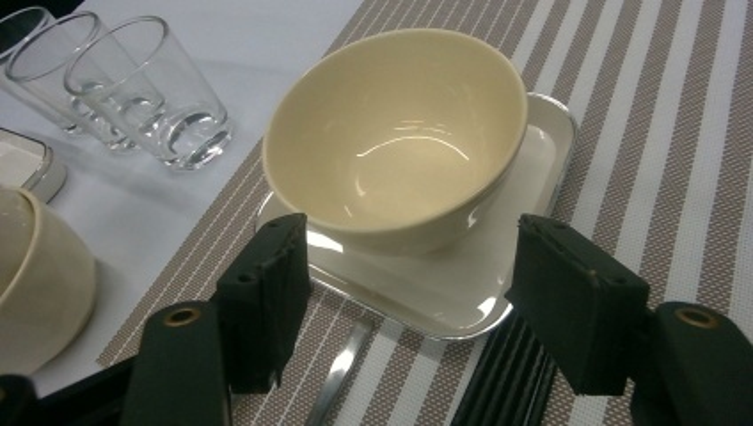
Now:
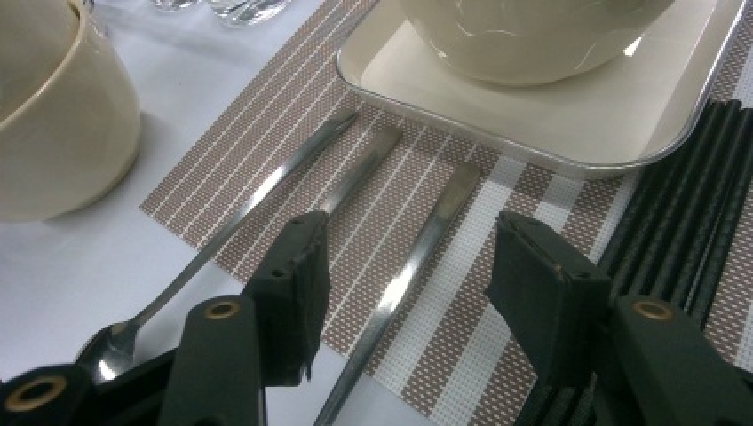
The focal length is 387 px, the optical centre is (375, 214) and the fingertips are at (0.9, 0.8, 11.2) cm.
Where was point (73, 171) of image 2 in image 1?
[33, 346]
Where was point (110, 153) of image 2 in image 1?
[66, 321]
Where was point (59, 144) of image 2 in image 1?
[19, 332]
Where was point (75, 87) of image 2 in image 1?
[32, 283]
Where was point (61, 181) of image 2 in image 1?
[21, 358]
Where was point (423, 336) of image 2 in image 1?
out of view
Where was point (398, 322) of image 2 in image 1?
out of view
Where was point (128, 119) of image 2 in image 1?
[83, 286]
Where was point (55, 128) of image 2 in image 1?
[15, 322]
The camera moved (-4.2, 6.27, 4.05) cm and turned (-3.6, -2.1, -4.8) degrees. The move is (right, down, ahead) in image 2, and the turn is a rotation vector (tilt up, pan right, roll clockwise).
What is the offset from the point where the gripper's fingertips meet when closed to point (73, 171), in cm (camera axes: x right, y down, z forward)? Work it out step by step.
Match in image 1: (33, 346)
Lens distortion: small
Corrected for the turn = (33, 346) rotated by (3.6, 2.1, 4.8) degrees = (55, 289)
Shift in y = 289 − 171 = 118 px
Pixels from centre = 289 − 214 = 75 px
Depth = (focal length × move down − pixels from centre × move ahead) ÷ shift = (387 × 6.27 − 75 × 4.05) ÷ 118 = (2426.49 − 303.75) ÷ 118 = 2122.74 ÷ 118 = 18.0 cm
Right of the camera ≈ -14.2 cm
Down from the camera ≈ -2.1 cm
Offset = (right, down, depth) − fingertips = (-14.2, -2.1, 18.0) − (0.9, 0.8, 11.2) = (-15.1, -2.9, 6.8) cm
Would the fingertips close on that exact spot? no
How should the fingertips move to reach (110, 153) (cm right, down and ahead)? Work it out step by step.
Match in image 1: (66, 321)
Lens distortion: small
Corrected for the turn = (66, 321) rotated by (3.6, 2.1, 4.8) degrees = (86, 268)
Shift in y = 268 − 153 = 115 px
Pixels from centre = 268 − 214 = 54 px
Depth = (focal length × move down − pixels from centre × move ahead) ÷ shift = (387 × 6.27 − 54 × 4.05) ÷ 115 = (2426.49 − 218.7) ÷ 115 = 2207.79 ÷ 115 = 19.2 cm
Right of the camera ≈ -13.3 cm
Down from the camera ≈ -3.1 cm
Offset = (right, down, depth) − fingertips = (-13.3, -3.1, 19.2) − (0.9, 0.8, 11.2) = (-14.2, -3.9, 8.0) cm
Would the fingertips close on that exact spot? no
